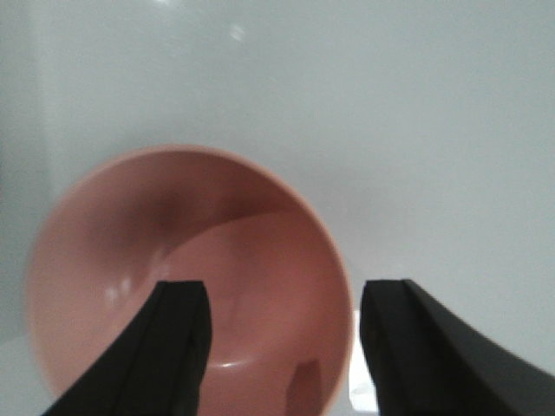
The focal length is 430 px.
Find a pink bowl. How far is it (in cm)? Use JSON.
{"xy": [170, 212], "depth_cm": 21.4}
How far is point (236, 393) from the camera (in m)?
0.214
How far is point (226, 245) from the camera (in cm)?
22.6
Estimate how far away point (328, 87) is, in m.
0.234
